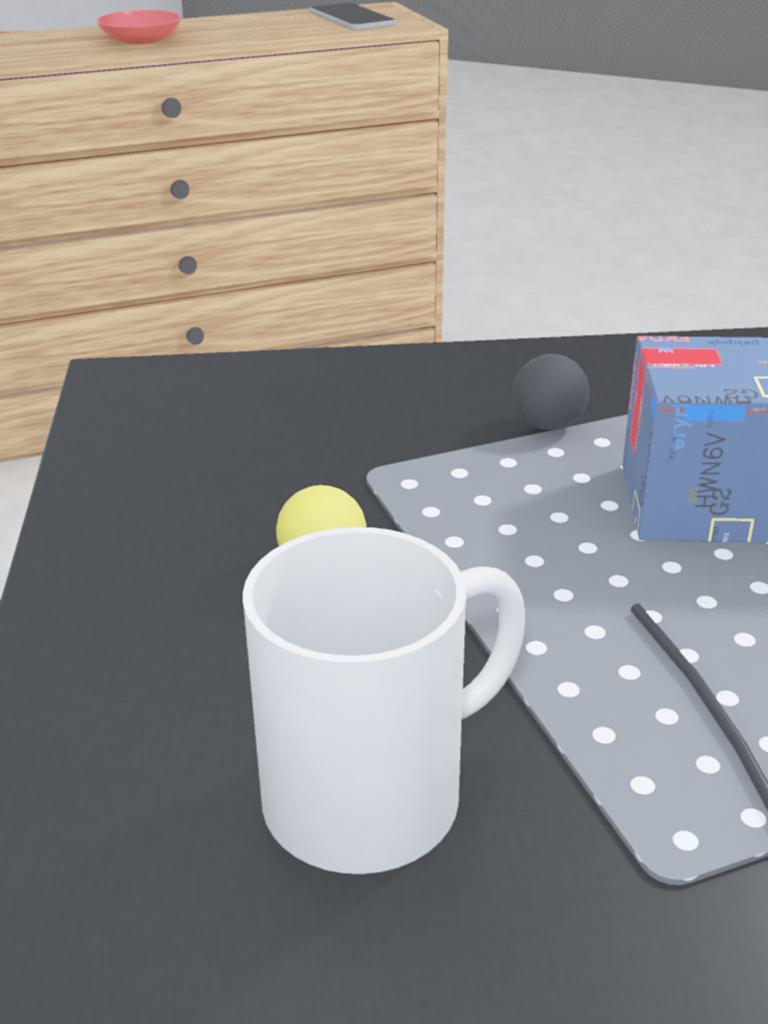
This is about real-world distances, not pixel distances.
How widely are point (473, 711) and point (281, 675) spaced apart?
106 mm

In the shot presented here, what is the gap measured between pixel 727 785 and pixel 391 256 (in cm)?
153.7

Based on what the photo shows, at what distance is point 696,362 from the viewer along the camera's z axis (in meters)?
0.588

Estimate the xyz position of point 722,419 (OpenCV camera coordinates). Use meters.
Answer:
(0.157, -0.043, 0.559)

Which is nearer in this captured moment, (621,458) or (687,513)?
(687,513)

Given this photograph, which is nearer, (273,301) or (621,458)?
(621,458)

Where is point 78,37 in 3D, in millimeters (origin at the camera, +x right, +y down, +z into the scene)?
(-441, -684, 1739)

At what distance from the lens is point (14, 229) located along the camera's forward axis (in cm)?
168.4

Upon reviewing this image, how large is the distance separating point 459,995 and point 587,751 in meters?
0.121

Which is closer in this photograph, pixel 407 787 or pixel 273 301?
pixel 407 787

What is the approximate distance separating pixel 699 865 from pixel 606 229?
2.428 metres

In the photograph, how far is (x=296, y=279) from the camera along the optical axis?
188.4 cm

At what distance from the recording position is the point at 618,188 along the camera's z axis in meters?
2.937

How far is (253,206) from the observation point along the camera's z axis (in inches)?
70.32

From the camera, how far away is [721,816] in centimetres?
44.8

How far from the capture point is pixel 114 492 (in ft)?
2.119

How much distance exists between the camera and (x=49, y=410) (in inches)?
72.56
